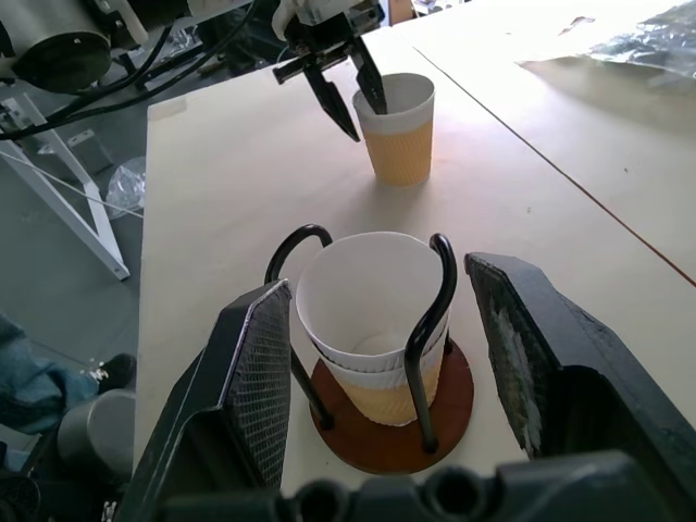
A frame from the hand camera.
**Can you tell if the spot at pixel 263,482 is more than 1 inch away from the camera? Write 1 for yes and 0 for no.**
1

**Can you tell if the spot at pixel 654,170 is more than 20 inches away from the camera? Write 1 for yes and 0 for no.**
0

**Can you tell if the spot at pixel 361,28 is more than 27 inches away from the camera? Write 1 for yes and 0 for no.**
0

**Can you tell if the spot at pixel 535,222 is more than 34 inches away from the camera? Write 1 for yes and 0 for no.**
0

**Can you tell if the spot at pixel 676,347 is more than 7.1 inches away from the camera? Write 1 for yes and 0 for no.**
1

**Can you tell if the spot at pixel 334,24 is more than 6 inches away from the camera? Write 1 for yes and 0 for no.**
1

